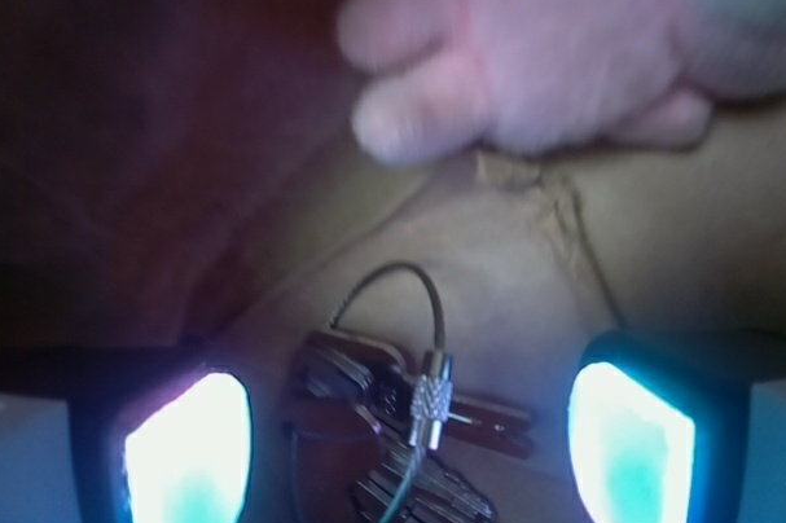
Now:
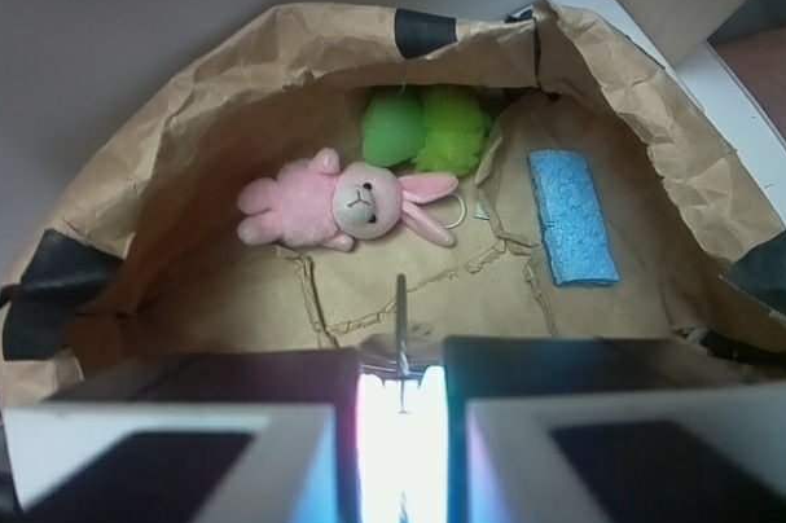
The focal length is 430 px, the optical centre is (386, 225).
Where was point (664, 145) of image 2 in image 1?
out of view
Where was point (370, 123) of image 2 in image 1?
out of view
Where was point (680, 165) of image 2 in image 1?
out of view
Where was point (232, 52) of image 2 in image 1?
out of view
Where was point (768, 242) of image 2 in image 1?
out of view
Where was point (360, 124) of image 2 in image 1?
out of view
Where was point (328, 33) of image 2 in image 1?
out of view
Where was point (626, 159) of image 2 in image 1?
out of view
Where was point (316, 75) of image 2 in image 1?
out of view
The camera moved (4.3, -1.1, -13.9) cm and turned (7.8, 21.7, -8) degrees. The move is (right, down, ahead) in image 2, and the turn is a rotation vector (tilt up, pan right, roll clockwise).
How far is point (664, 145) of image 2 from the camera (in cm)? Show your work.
Match in image 1: out of view, so can't triangulate
Depth ≈ 12.2 cm
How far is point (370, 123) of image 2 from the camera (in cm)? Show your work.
Match in image 1: out of view, so can't triangulate
Depth ≈ 20.6 cm
